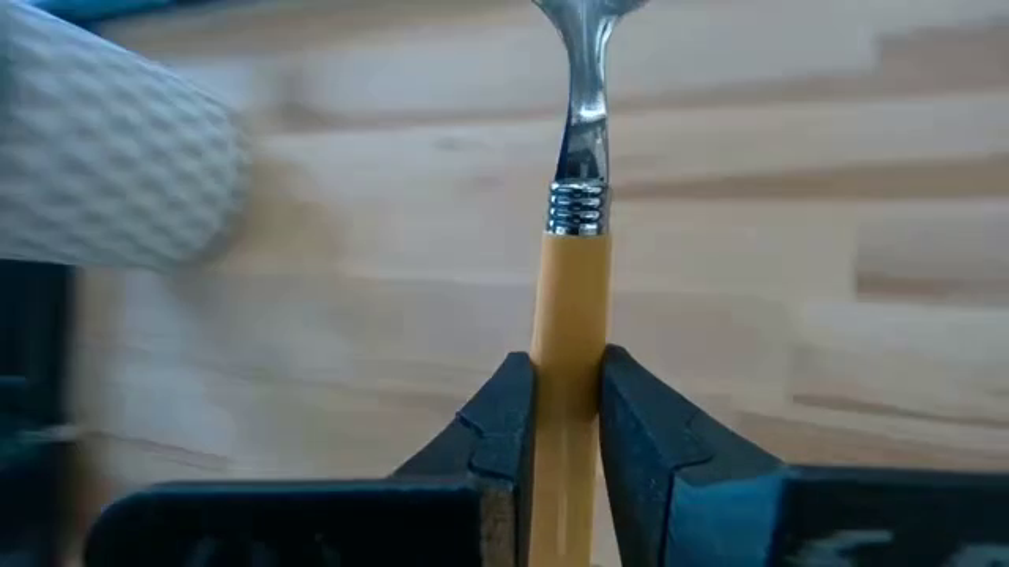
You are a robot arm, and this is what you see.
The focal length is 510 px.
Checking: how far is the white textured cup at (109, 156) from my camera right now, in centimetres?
Roughly 25.7cm.
